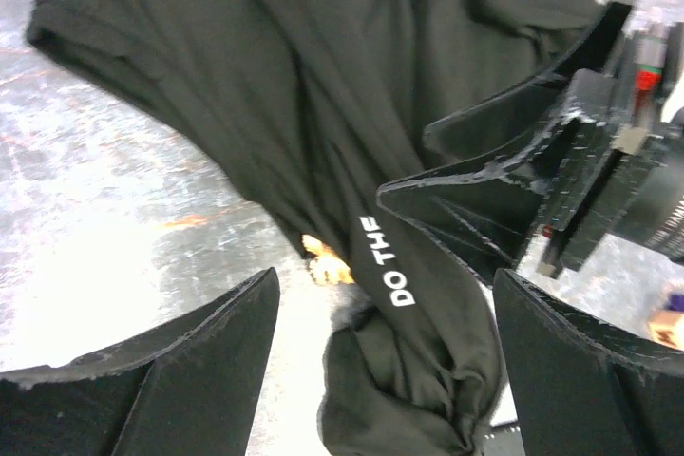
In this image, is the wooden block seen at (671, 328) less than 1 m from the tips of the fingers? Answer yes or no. yes
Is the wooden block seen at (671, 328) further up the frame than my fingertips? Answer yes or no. no
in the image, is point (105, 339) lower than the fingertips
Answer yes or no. yes
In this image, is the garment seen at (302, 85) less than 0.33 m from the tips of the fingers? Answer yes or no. yes
